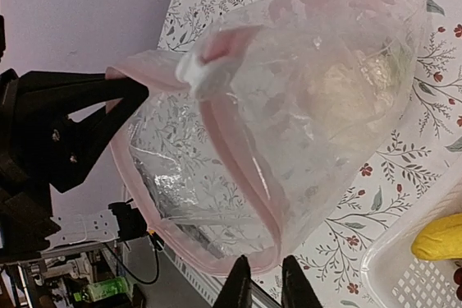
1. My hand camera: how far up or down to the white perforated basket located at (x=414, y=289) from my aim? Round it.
down: 15 centimetres
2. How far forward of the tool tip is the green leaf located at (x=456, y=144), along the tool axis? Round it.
16 centimetres
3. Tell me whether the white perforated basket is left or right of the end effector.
right
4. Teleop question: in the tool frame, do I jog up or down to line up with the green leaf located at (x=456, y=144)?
down
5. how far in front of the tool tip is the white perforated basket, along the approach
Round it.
6 centimetres
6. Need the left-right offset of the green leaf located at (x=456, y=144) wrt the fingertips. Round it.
right: 21 centimetres
